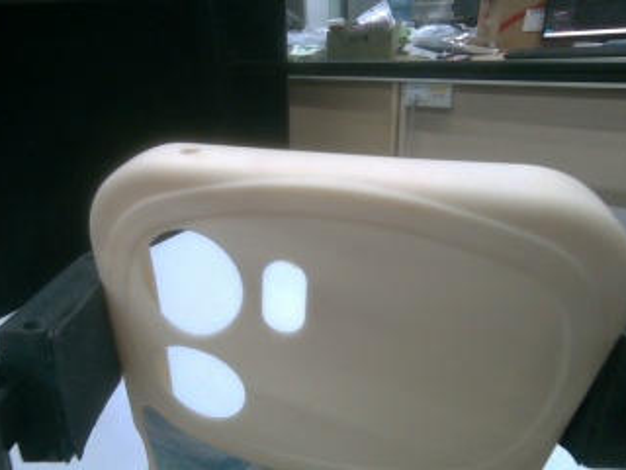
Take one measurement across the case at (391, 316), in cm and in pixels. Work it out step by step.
True span ≈ 8.3 cm
Endpoints: (108, 298), (620, 331)
Span in the image = sqrt((620 - 108)^2 + (331 - 298)^2) = 513 px
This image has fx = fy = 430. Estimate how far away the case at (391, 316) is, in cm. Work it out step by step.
Depth = focal length * true span / span in the image = 430 * 8.3 / 513 = 7.0 cm
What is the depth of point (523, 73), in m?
0.881
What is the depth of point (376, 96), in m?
1.681
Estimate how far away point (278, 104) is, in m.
1.401
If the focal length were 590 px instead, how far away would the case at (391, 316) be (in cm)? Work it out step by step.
Depth = focal length * true span / span in the image = 590 * 8.3 / 513 = 9.5 cm
